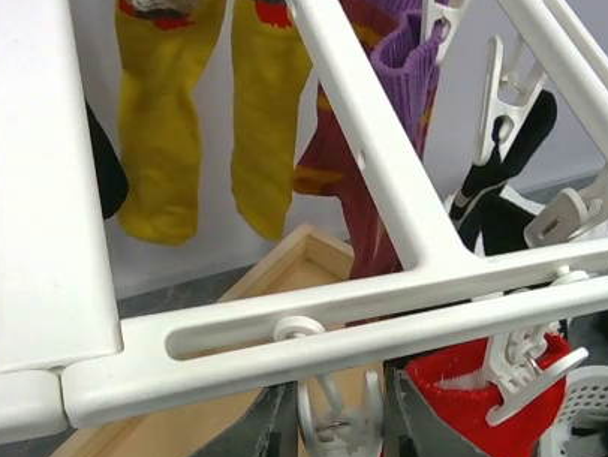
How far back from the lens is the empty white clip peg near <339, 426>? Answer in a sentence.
From the viewpoint of this photo, the empty white clip peg near <339, 426> is 14.8 cm away.
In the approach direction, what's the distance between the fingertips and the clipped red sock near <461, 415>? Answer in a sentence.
The remaining forward travel before the fingers are even with the clipped red sock near <461, 415> is 2.0 cm.
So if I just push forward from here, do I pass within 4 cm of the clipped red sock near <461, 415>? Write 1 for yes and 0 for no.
0
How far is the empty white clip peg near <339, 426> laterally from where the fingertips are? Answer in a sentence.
Lining my fingers up with the empty white clip peg near <339, 426> takes a sideways move of 0.1 cm to the left.
